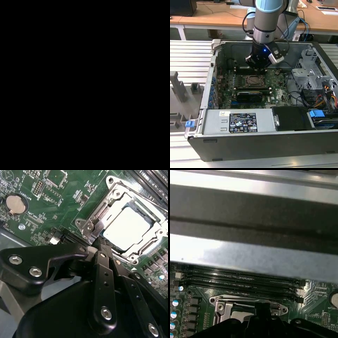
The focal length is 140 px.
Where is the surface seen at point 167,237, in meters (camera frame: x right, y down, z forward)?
(0.103, -0.021, 0.164)

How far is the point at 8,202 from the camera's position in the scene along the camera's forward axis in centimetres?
15.0

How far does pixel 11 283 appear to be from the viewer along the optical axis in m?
0.070

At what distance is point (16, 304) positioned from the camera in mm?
66

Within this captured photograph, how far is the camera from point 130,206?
0.144 meters

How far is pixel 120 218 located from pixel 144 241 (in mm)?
44

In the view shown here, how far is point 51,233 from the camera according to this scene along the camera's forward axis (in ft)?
0.568

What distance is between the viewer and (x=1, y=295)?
2.94 inches

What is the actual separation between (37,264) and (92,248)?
0.066 meters

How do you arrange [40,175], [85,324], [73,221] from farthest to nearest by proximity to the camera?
[73,221], [40,175], [85,324]

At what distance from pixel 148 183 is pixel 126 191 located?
0.022m

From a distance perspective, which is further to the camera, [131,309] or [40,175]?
[40,175]

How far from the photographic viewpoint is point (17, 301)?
0.215ft

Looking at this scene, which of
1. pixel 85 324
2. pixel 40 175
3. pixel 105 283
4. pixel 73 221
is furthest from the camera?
pixel 73 221

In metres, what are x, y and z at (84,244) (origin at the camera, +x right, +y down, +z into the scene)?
(0.001, -0.012, 0.175)

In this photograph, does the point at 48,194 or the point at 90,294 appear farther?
the point at 48,194

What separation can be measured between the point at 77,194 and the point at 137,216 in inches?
2.67

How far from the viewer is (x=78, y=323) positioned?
0.198 ft

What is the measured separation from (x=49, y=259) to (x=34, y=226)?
3.95 inches

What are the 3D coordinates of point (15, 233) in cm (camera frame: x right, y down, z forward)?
(-8.5, -2.5, 17.7)

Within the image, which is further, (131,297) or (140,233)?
(140,233)

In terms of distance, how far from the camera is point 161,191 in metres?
0.135

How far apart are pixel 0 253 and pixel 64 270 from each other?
0.154 ft
